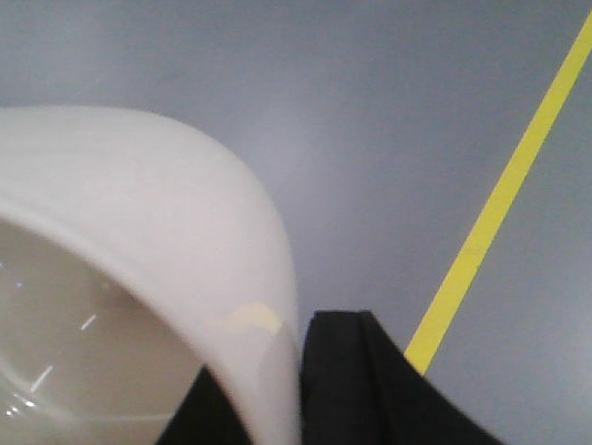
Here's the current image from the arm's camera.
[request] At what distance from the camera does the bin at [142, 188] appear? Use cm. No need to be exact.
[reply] About 11 centimeters
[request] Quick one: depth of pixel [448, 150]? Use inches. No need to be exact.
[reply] About 56 inches
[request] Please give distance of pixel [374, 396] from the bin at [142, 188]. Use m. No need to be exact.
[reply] About 0.06 meters
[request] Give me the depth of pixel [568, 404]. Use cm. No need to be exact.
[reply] About 115 centimeters
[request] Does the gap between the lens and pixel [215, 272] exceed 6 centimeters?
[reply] Yes
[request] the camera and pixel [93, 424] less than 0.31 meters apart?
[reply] Yes
